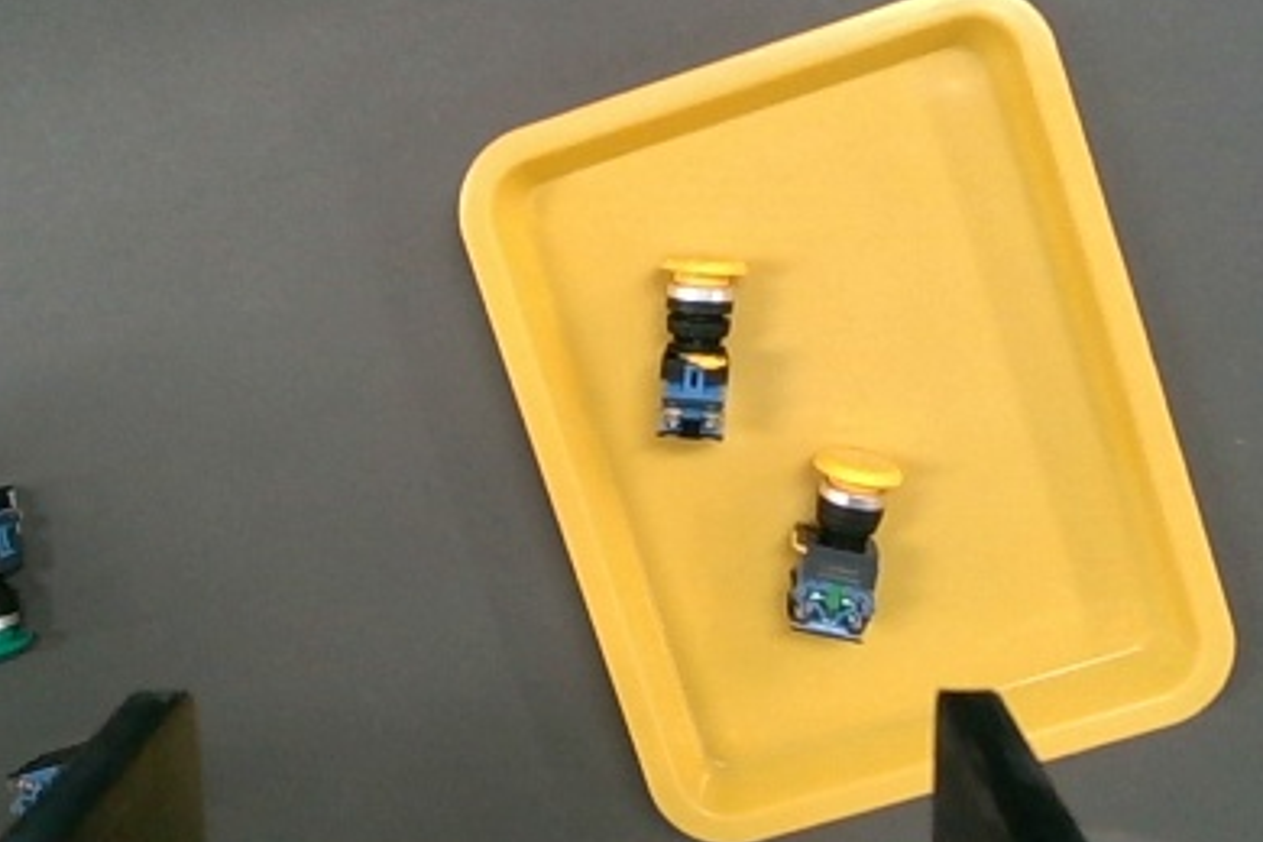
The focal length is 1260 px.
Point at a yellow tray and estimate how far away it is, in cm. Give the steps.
Position in the image: (1005, 257)
Edge pixels: (558, 522), (1145, 326)
Span in the image = sqrt((1145 - 558)^2 + (522 - 326)^2) = 619 px
Physical span: about 26.8 cm
Depth = focal length * physical span / span in the image = 1260 * 26.8 / 619 = 54.6 cm
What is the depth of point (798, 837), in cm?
59.1
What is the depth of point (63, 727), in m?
0.619
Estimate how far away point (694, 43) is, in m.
0.568
